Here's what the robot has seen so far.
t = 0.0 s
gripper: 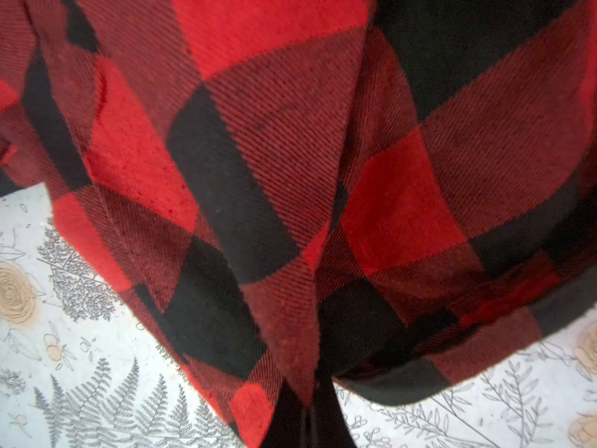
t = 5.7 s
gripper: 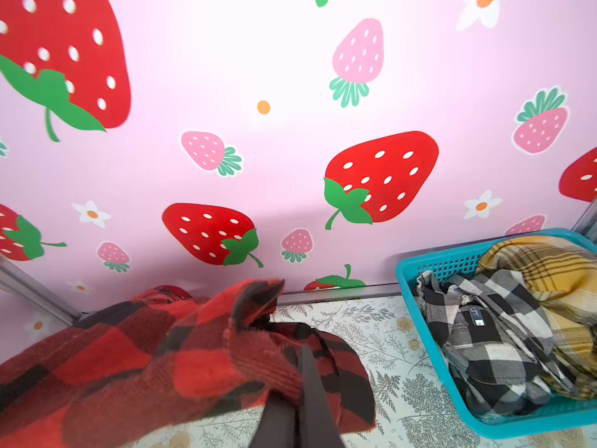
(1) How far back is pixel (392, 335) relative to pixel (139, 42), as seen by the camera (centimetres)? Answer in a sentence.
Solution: The depth gap between pixel (139, 42) and the farther pixel (392, 335) is 20.6cm.
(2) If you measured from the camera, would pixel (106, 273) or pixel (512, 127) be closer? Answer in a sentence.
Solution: Of pixel (106, 273) and pixel (512, 127), nearest the camera position is pixel (512, 127).
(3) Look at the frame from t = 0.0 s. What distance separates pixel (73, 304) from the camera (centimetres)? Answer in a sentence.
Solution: Relative to the camera, pixel (73, 304) sits at a depth of 15.5cm.
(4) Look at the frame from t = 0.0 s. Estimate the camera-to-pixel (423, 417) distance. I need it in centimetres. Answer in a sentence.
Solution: The camera is separated from pixel (423, 417) by 12.6cm.
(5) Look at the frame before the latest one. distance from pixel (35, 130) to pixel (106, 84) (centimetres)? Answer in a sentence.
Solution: The actual distance between pixel (35, 130) and pixel (106, 84) is close to 5.1cm.
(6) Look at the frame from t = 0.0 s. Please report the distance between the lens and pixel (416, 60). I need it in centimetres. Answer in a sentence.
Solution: Relative to the camera, pixel (416, 60) sits at a depth of 8.4cm.
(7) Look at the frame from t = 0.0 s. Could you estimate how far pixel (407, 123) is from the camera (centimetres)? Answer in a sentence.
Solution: The estimated depth of pixel (407, 123) from the camera is 9.1cm.
